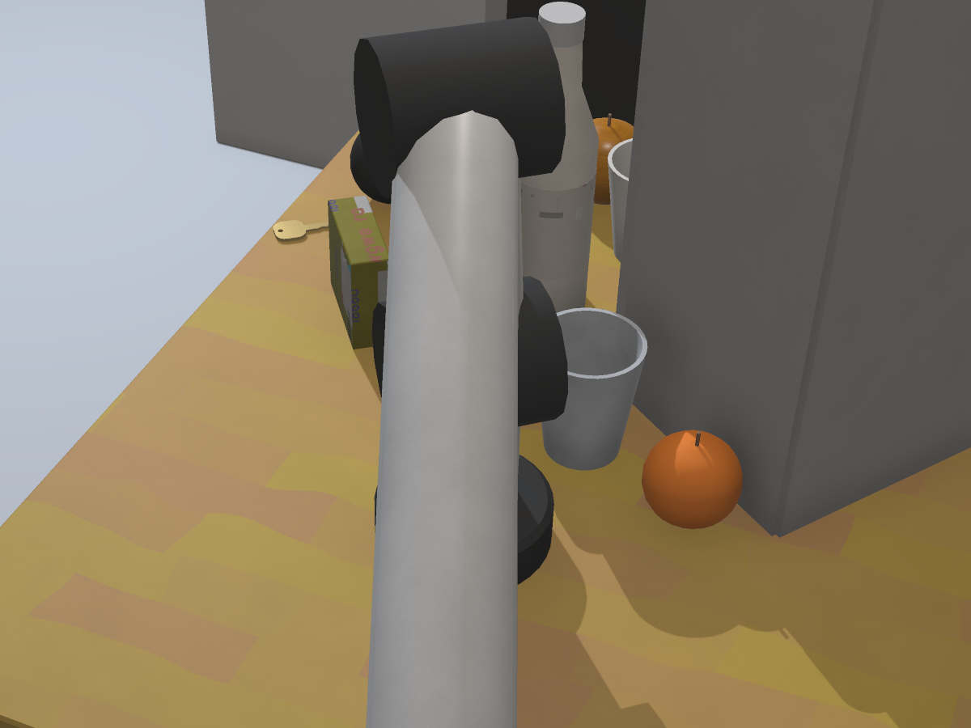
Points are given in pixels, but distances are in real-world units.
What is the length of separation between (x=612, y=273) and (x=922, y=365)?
296 mm

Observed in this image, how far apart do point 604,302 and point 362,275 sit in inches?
7.57

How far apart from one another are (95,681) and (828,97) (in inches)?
20.03

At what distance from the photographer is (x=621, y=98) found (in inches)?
67.84

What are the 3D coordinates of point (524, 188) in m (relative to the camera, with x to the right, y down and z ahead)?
(0.026, -0.119, 1.134)

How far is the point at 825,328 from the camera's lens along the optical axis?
94.0cm

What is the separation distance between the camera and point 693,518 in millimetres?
1016

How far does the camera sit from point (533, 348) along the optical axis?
914 millimetres

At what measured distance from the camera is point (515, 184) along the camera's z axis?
0.838 metres

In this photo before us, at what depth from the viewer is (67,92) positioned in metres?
3.209

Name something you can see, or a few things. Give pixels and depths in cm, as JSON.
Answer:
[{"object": "box", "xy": [357, 265], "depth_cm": 112.8}, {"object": "cup", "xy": [595, 396], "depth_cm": 103.2}]

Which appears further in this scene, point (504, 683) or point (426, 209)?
point (426, 209)

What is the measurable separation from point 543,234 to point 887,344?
0.879 ft

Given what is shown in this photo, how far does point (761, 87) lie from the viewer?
0.907m

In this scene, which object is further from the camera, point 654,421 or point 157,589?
point 654,421

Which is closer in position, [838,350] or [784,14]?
[784,14]

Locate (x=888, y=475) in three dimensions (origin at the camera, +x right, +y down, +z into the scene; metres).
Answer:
(0.256, 0.071, 1.071)

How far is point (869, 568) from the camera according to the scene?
1.022 m
